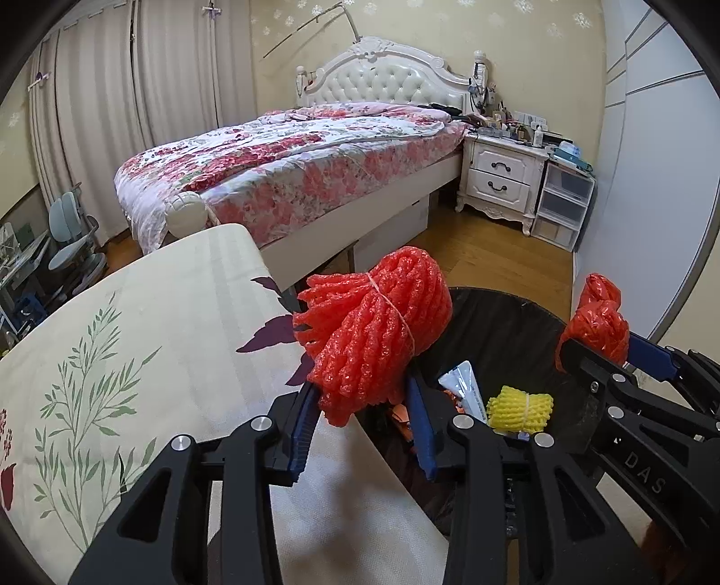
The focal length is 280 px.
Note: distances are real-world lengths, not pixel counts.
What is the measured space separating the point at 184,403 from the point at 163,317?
9.6cm

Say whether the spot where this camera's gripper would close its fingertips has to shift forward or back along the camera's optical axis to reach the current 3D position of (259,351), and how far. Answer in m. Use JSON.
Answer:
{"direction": "forward", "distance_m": 0.040}

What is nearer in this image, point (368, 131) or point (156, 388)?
point (156, 388)

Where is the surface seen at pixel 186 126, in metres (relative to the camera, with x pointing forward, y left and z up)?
(1.896, 1.732, 1.741)

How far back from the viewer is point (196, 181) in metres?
0.494

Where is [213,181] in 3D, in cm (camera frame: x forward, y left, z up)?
(52.2, 34.1, 27.9)

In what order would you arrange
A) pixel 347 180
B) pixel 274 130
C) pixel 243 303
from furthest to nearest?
pixel 274 130
pixel 347 180
pixel 243 303

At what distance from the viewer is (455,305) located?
309 mm

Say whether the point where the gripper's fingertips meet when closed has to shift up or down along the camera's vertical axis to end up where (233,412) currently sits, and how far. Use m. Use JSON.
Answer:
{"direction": "down", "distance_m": 0.028}

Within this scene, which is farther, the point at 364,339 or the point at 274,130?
the point at 274,130

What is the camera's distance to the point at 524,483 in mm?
55

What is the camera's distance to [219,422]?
0.430 ft

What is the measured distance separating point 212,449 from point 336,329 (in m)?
0.065

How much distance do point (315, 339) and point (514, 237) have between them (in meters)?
1.722

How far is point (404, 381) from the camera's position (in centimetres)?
10.4

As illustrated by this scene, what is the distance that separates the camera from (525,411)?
236 mm

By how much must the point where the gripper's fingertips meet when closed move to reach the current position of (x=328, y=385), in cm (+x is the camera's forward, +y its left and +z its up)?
(-3.8, 1.1, 0.6)

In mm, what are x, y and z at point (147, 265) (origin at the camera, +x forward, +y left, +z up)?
(257, 258, 45)

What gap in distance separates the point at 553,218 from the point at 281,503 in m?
1.845

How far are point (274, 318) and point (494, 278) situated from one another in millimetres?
1229

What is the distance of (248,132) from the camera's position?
1.059 m

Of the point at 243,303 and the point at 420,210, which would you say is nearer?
the point at 243,303

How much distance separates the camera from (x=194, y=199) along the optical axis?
433 mm

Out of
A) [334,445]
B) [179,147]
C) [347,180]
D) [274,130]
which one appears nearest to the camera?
[334,445]

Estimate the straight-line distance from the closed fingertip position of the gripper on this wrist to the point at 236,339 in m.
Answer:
0.098

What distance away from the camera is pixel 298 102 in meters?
2.284

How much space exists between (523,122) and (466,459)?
2138mm
